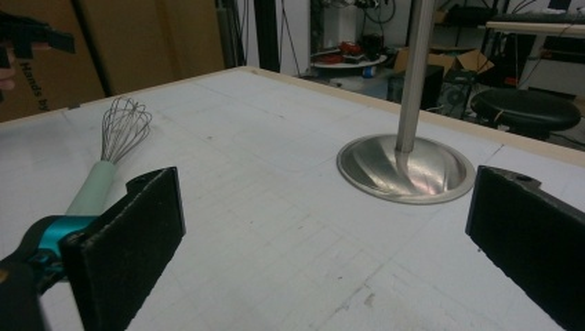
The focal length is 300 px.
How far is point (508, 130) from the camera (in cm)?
101.1
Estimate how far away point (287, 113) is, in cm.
48.9
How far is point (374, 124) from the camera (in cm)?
43.9
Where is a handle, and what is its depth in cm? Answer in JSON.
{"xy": [88, 203], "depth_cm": 27.2}
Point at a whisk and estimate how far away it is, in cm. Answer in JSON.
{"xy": [127, 116], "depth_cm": 51.1}
